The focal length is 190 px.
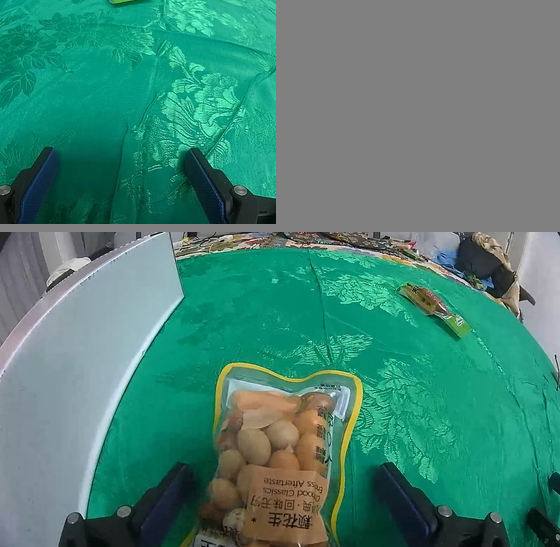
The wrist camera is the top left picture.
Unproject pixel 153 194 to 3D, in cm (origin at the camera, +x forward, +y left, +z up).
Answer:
(10.9, -1.0, -5.0)

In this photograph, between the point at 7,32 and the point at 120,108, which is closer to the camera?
the point at 120,108

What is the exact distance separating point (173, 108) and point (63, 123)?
8.2 centimetres

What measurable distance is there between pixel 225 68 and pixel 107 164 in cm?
14.3

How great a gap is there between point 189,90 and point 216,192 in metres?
0.097

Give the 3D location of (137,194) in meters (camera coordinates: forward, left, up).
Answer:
(0.109, -0.001, -0.049)

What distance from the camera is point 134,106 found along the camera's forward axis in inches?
5.66

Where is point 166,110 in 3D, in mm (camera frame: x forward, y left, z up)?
(144, -21, 1)

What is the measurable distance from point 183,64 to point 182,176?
0.103 meters

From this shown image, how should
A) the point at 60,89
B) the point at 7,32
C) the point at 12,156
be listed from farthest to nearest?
the point at 7,32 > the point at 60,89 > the point at 12,156

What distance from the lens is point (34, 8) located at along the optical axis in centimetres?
23.8

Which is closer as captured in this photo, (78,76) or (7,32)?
(78,76)

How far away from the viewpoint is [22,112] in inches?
5.28

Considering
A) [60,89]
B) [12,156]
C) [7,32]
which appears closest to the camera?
[12,156]

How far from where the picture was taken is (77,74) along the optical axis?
15.9 cm

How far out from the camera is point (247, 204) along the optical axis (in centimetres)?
6.5

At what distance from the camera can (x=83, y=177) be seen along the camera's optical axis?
11.2cm

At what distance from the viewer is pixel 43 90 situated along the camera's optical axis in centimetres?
14.7

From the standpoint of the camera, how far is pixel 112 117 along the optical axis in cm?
13.7

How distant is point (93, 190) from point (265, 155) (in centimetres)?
12.8

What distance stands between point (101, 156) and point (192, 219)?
7.0 cm

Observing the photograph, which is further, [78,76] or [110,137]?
[78,76]

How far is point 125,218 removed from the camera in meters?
0.100
